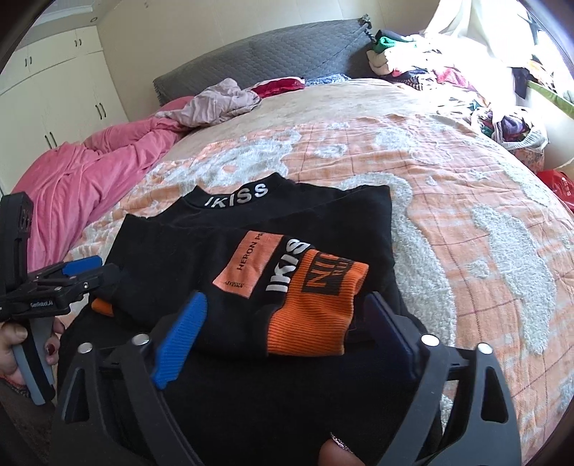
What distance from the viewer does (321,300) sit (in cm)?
14.2

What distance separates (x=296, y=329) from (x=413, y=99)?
0.885m

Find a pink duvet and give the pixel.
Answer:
(83, 169)

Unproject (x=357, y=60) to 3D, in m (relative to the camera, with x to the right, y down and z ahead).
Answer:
(0.606, -1.469, 1.340)

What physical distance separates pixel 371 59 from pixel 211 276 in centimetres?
198.0

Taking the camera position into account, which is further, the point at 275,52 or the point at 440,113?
the point at 275,52

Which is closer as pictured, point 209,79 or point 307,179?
point 307,179

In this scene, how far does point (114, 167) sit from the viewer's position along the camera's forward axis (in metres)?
0.565

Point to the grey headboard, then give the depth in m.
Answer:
(273,61), 1.453 m

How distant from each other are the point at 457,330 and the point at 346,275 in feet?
0.313

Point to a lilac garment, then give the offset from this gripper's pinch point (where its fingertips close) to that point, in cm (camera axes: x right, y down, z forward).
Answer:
(222, 100), offset (-32.0, -72.6, 81.4)

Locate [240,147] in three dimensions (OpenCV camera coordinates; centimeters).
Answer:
(-11.0, -21.4, 49.9)

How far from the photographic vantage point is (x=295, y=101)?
93.1 cm

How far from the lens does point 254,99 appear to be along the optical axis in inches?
40.70

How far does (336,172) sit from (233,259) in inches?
7.78

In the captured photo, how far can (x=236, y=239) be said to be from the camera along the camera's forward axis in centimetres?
22.0

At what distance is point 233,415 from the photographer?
102 millimetres

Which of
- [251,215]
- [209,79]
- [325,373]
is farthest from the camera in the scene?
[209,79]

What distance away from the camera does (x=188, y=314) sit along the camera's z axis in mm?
91

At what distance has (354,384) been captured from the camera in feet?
0.344
